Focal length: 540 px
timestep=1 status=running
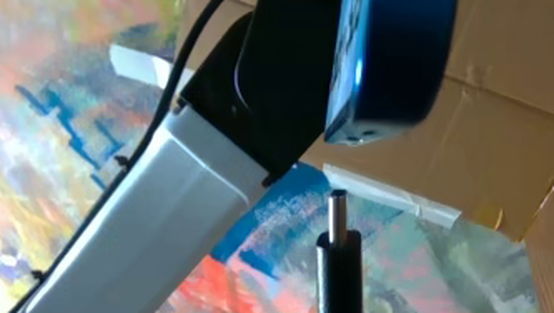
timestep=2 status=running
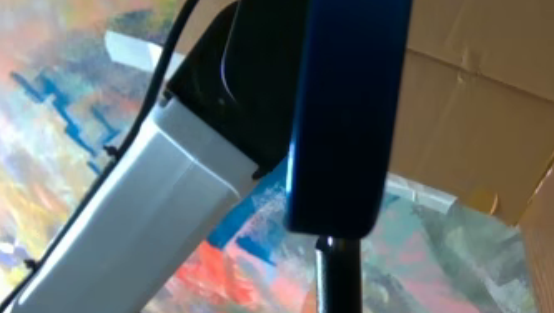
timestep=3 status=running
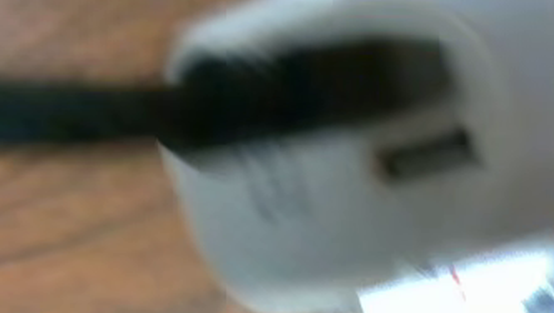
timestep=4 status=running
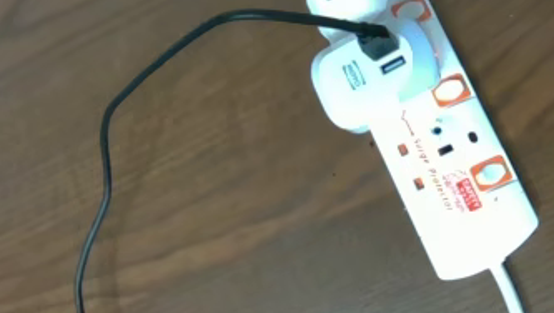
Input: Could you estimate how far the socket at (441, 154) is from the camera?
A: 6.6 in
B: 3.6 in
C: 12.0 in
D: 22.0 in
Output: C
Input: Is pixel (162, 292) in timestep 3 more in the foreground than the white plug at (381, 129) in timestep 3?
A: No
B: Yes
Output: A
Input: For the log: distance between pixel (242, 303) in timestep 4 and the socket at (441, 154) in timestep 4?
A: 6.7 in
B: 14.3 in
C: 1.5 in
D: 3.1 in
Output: A
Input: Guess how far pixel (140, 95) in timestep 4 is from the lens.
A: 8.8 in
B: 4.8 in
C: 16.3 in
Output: C
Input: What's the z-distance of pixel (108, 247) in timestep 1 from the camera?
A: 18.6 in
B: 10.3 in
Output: B
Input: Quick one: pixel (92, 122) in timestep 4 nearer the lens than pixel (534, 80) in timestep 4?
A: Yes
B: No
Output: B
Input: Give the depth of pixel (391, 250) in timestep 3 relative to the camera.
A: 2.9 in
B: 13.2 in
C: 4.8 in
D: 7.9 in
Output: A
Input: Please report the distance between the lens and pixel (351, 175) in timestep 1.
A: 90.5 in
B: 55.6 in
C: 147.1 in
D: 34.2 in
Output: D
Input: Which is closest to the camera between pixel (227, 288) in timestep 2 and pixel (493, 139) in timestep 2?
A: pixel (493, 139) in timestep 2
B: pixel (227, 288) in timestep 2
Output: A
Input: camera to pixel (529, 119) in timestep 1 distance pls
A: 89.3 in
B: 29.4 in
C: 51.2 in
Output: B
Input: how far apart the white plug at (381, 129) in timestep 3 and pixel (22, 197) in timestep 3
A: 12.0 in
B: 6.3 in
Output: B
